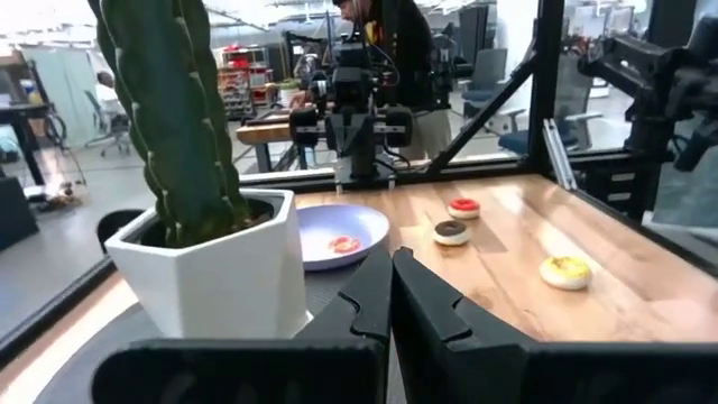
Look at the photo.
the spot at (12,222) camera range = 97 inches
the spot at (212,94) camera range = 10 inches
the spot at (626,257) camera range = 17 inches
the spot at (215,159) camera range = 10 inches
